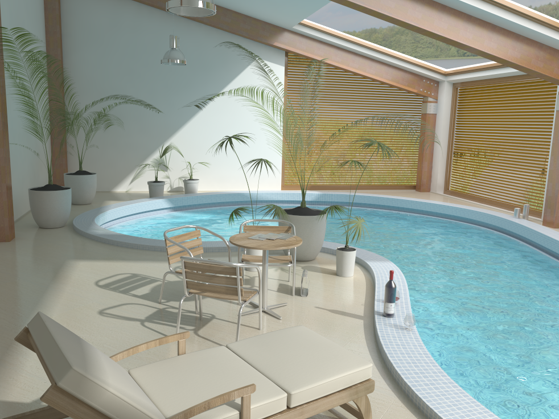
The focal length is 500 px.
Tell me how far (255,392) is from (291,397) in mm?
195

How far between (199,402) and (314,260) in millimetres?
4441

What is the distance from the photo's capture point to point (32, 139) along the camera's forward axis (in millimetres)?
10052

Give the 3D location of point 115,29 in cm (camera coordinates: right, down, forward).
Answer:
(-391, -431, 1206)

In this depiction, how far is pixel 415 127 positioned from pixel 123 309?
38.9 ft

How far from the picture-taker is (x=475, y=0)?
26.3 feet

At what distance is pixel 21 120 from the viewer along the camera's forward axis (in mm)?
9256

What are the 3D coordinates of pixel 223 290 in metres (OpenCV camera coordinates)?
(-0.46, 0.66, 4.12)

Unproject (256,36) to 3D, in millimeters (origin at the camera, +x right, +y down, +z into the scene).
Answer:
(-573, -4287, 12549)

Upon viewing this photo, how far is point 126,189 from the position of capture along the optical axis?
1274 centimetres

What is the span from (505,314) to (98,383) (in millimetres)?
5018

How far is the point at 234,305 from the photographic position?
199 inches

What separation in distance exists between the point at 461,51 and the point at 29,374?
1813 centimetres

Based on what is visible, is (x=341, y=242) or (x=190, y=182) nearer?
(x=341, y=242)

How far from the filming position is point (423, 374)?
360 cm

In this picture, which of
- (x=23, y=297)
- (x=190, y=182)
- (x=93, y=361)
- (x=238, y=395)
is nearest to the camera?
(x=93, y=361)

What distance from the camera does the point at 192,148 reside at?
12960 mm

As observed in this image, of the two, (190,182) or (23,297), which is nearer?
(23,297)

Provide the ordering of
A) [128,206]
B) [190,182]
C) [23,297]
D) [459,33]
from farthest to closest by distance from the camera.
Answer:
1. [190,182]
2. [128,206]
3. [459,33]
4. [23,297]

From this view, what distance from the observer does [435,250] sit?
28.5ft

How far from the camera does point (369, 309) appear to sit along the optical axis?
16.6 ft

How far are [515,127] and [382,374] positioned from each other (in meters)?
9.73

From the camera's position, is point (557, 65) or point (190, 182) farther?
point (190, 182)
